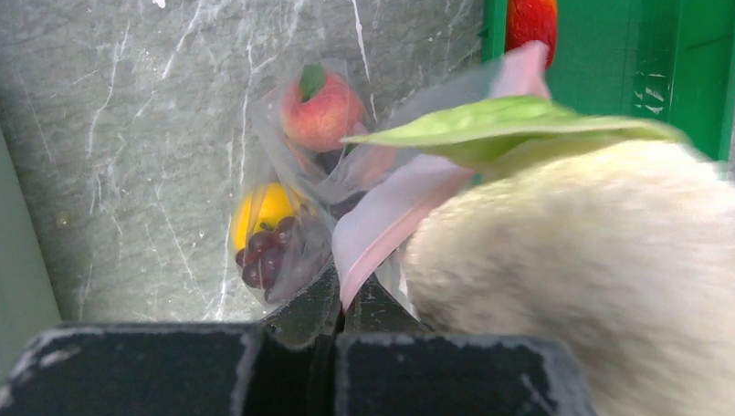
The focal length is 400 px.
Find the distance between the spot at (277, 267) and the camera. Use m. A rough figure will do. Answer in JSON.
=> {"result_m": 0.29}
quick check: the bag at (294, 217) or the spot at (142, 130) closer to cam? Answer in JSON.
=> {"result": "bag at (294, 217)"}
Give me the depth of the spot at (488, 26). Use m. A rough figure will do. Answer in JSON.
=> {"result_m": 0.35}
Estimate how far from the lens the spot at (488, 260) is. Use m. A rough figure will do. Answer in JSON.
=> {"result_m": 0.09}
